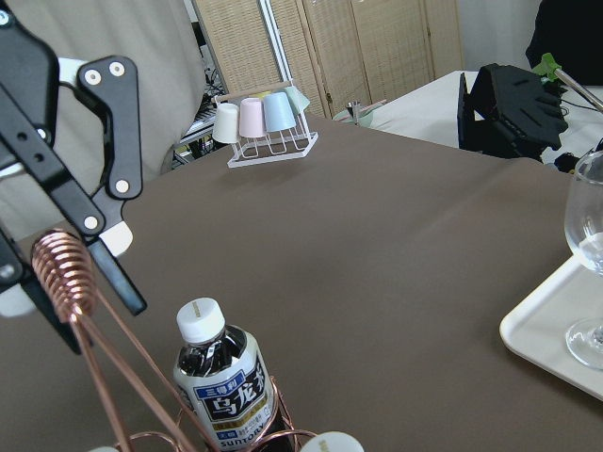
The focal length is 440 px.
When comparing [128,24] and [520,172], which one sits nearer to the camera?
[520,172]

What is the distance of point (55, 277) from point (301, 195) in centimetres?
75.7

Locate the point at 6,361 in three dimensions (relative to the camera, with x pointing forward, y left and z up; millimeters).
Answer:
(705, 482, -222)

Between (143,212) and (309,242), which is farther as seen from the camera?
(143,212)

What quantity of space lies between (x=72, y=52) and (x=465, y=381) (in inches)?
63.02

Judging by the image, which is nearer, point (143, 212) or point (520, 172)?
point (520, 172)

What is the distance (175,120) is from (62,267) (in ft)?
5.751

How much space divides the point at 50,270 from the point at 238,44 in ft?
5.855

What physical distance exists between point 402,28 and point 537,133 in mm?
1598

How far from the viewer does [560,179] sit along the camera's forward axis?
0.685 metres

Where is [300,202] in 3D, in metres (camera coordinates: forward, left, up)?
(0.881, 0.005, 0.044)

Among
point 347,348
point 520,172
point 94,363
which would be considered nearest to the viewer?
point 94,363

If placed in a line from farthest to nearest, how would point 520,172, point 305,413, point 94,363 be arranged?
point 520,172 → point 305,413 → point 94,363

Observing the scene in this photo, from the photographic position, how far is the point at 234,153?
1280mm

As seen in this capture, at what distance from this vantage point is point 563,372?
408mm

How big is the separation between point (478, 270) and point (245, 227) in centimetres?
45.2

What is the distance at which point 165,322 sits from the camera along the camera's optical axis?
66.9cm

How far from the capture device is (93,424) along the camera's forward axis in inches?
21.01

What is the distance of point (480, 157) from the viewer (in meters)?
0.819

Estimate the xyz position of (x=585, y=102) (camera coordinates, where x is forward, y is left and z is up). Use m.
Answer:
(1.132, -0.738, 0.320)

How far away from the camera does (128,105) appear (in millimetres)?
176

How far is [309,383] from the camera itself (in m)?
0.491

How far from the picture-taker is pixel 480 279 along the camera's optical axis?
21.75 inches
